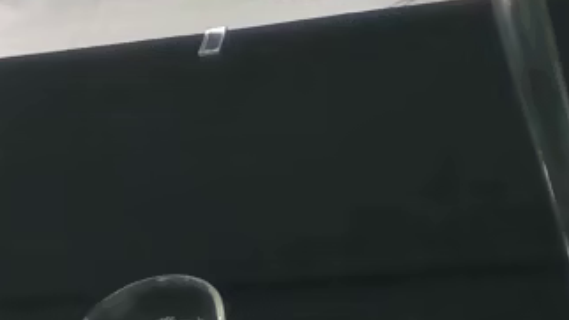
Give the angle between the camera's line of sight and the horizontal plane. approx. 33 deg
